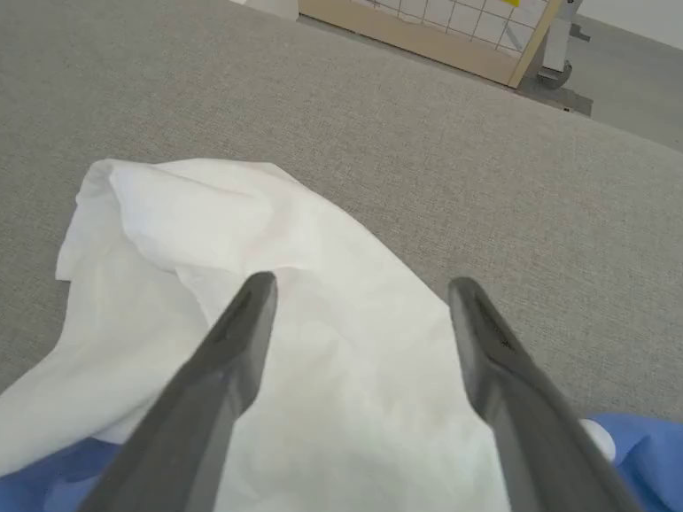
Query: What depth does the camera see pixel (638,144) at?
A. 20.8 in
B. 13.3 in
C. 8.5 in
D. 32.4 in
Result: B
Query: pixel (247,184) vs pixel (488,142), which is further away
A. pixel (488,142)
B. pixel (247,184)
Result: A
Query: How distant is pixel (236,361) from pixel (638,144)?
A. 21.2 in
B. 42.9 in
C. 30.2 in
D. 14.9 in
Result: D
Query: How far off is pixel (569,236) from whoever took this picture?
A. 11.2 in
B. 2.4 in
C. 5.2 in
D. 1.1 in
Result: A
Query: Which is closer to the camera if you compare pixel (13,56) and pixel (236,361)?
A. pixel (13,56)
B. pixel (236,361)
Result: B
